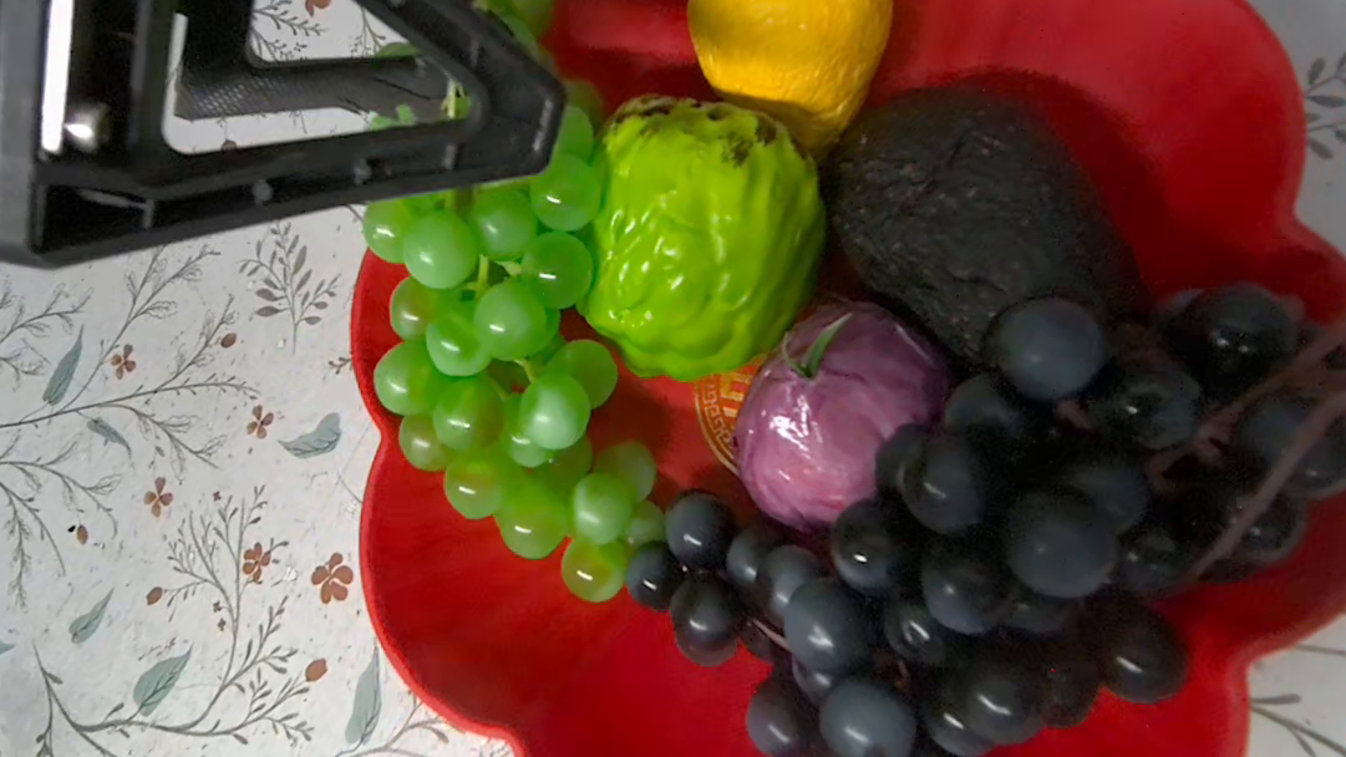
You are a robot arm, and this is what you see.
So the gripper opens to 32 millimeters. Is the bright green bumpy fruit located at (702, 239) too wide for it? Return a boolean. Answer: true
If the bright green bumpy fruit located at (702, 239) were picked up and set down at the black avocado, which way would it have moved across the image: left or right? Answer: right
For the black avocado to reach the yellow pear, which vertical direction in the image does it need to move? Answer: up
To move the yellow pear located at (791, 11) onto the spot where the small purple fruit located at (832, 410) is, which way and how far in camera left/right, up/down and forward/back? Answer in millimeters. Count right and down and forward as positive. Answer: 7, 93, -12
